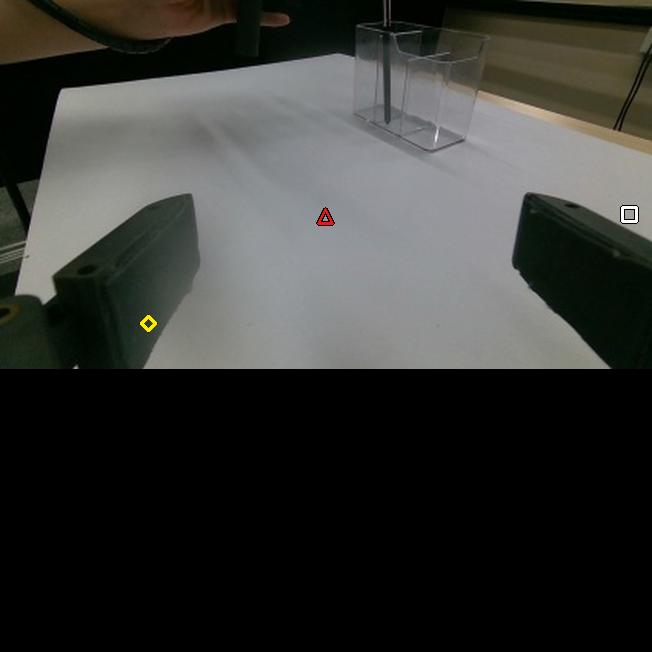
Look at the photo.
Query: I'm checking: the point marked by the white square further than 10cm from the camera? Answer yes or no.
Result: Yes.
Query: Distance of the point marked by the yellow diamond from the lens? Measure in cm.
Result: ~6.4cm.
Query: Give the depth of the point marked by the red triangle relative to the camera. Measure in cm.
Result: ~24.2cm.
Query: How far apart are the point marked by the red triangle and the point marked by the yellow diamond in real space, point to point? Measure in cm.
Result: ~18.2cm.
